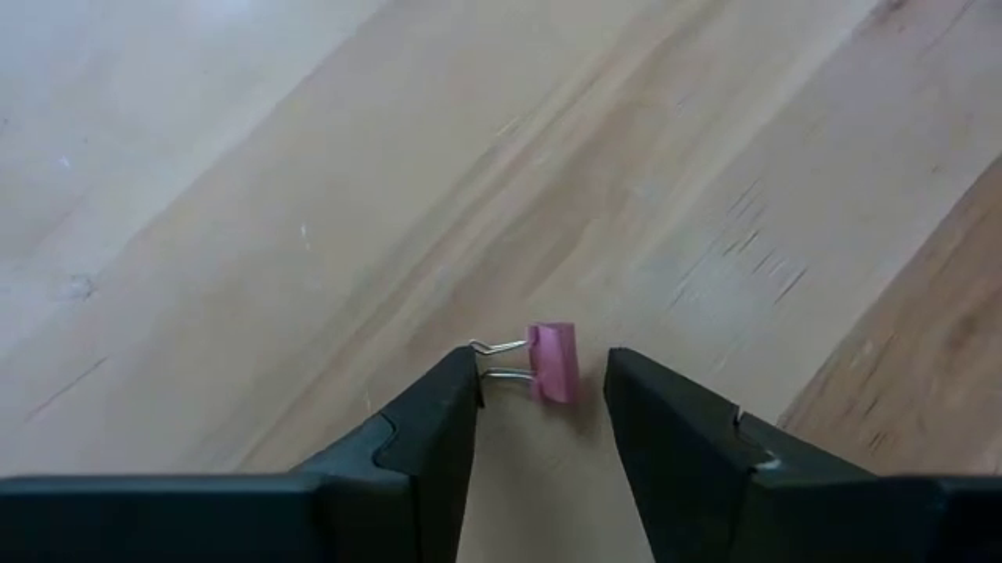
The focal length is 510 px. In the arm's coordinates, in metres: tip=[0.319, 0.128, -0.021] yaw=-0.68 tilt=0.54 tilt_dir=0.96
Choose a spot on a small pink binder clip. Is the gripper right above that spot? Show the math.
Small pink binder clip: at (548, 363)
Going straight down, the gripper lands at: (551, 374)
Offset right in the image ≈ -0.001 m
Offset up in the image ≈ 0.002 m
Image right, in the arm's axes = (cos(yaw), sin(yaw)) = (cos(-0.68), sin(-0.68)) = (0.778, -0.629)
Image up, in the arm's axes = (-sin(yaw), cos(yaw)) = (0.629, 0.778)
Move = offset right * image right + offset up * image up = -0.001 * (0.778, -0.629) + 0.002 * (0.629, 0.778) = (0.000, 0.002) m
New position = tip + move = (0.319, 0.128) + (0.000, 0.002) = (0.319, 0.130) m
Length of the move = sqrt(0.000^2 + 0.002^2) = 0.002 m
Lined up (within 0.02 m)? 0.002 < 0.02, so yes
